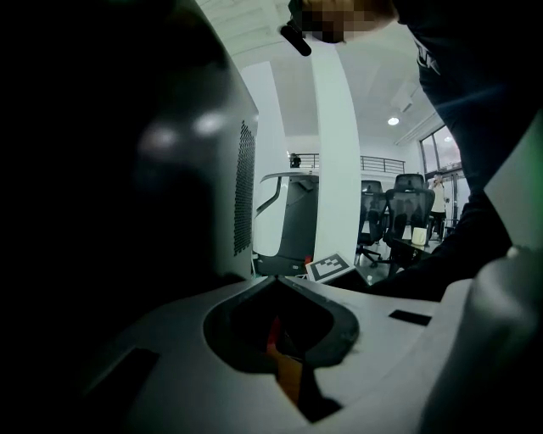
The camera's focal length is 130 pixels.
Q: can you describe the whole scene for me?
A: the camera looks out over a pale gripper body with a dark opening in it, and a large dark object with a perforated patch fills the left side. a person in dark clothing leans in from the upper right, near a tall white column and a card with a black and white pattern. further back there are black mesh office chairs, a railing, windows and another person standing.
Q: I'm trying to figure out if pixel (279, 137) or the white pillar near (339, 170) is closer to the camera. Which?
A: white pillar near (339, 170)
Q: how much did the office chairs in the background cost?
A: i can't tell what the chairs cost from a photo.
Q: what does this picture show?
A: it's a wide-angle view from a gripper in a bright office-like room, with a big dark shape on the left, someone in dark clothes leaning in on the right, and black office chairs behind.
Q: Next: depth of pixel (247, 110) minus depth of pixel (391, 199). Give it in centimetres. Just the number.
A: -98.5
